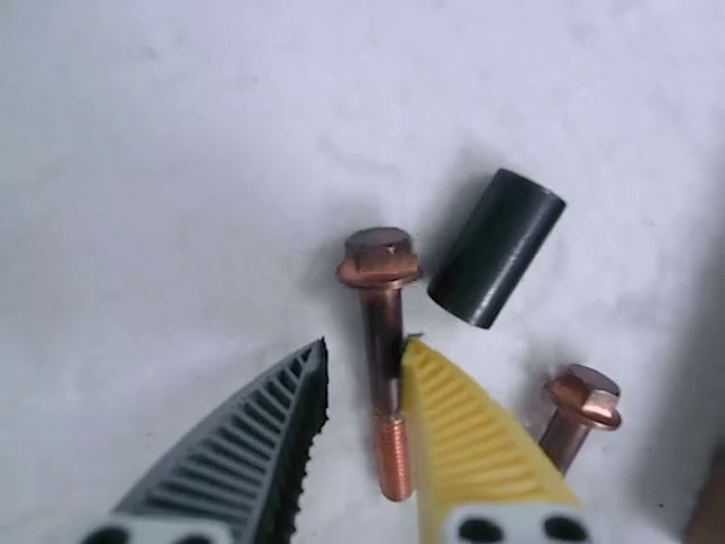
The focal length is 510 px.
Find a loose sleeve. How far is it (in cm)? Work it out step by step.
Position in the image: (497, 264)
Endpoints: (452, 313), (534, 183)
Size in pixels = √((534 − 452)² + (313 − 183)²) = 154 px
True size ≈ 3.9 cm
Distance from the camera = focal length × true size ÷ size in pixels = 510 × 3.9 ÷ 154 = 12.9 cm
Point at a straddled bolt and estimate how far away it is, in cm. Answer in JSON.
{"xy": [384, 341], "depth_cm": 13.7}
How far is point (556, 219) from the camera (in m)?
0.133
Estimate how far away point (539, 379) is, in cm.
15.9
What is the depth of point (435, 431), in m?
0.096
